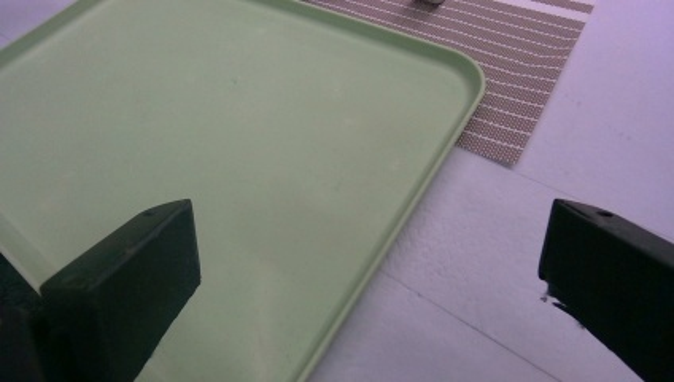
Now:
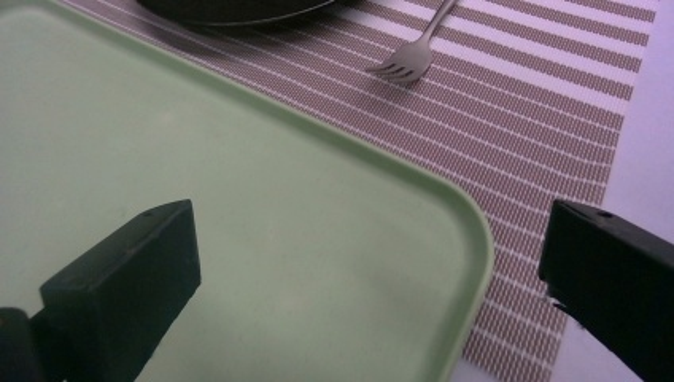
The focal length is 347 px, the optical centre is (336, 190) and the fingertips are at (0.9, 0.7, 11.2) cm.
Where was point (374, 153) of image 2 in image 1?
[404, 38]
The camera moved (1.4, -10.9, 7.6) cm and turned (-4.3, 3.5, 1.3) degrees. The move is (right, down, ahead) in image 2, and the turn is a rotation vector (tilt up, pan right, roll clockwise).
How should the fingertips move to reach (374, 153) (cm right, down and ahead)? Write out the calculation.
Match in image 1: (404, 38)
Lens distortion: small
Corrected for the turn = (404, 38) rotated by (4.3, -3.5, -1.3) degrees = (380, 6)
Disparity in y = 6 - 153 = -147 px
Pixels from centre = 6 - 190 = -184 px
Depth = (focal length * move down - pixels from centre * move ahead) / disparity = (347 * (-10.9) - (-184) * 7.6) / (-147) = (-3782.3 - (-1398.4)) / (-147) = -2383.9 / (-147) = 16.2 cm
Right of the camera = (x - centre x) * depth / focal length = (374 - 336) * 16.2 / 347 = 1.8 cm
Down from the camera = (y - centre y) * depth / focal length = (153 - 190) * 16.2 / 347 = -1.7 cm
Offset = (right, down, depth) - fingertips = (1.8, -1.7, 16.2) - (0.9, 0.7, 11.2) = (0.9, -2.4, 5.0) cm
Between the fingers? no
